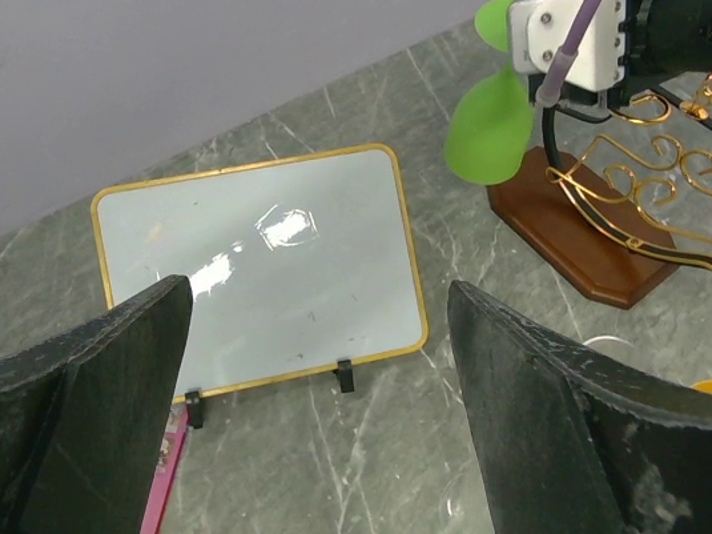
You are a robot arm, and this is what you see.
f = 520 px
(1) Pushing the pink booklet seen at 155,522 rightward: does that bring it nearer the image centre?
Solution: yes
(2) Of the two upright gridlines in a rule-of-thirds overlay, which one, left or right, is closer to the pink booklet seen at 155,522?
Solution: left
